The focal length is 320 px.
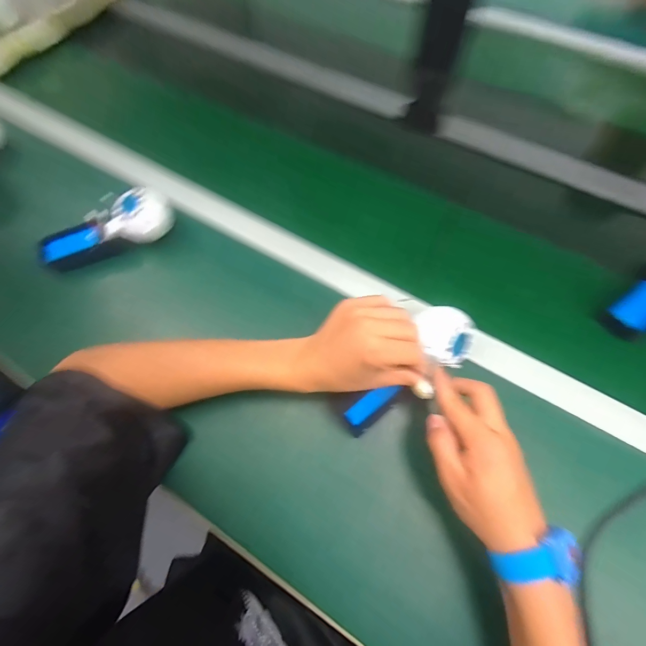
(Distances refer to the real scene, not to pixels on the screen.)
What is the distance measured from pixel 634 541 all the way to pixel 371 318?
0.383 metres

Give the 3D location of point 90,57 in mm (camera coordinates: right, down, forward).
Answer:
(-607, -692, 834)

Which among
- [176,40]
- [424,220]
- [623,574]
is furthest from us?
[176,40]

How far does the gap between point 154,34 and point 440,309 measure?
136.4 cm

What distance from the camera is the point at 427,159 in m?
0.736

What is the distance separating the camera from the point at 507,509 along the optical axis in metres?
0.246

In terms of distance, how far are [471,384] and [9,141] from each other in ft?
2.745

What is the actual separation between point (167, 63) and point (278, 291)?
1.158 metres

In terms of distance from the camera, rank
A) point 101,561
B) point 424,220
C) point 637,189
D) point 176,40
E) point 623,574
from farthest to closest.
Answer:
point 176,40
point 424,220
point 637,189
point 623,574
point 101,561

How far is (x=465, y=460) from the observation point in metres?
0.268

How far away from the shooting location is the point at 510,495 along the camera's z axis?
24.8 centimetres

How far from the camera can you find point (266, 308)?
691 millimetres

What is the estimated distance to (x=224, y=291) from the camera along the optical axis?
23.21 inches

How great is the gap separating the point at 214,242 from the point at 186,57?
1.227 m

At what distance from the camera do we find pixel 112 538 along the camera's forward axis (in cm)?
24.8

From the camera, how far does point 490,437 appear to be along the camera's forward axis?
0.873 feet

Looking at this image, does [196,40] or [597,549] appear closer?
[597,549]

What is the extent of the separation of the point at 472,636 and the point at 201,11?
1.858 metres

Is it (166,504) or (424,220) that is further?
(424,220)

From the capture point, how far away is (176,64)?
4.090 feet

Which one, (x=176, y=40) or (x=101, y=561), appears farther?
(x=176, y=40)

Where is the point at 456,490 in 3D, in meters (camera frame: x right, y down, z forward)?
(0.110, 0.138, 0.263)

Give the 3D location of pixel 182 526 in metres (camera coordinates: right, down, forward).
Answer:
(-0.156, 0.225, 0.353)
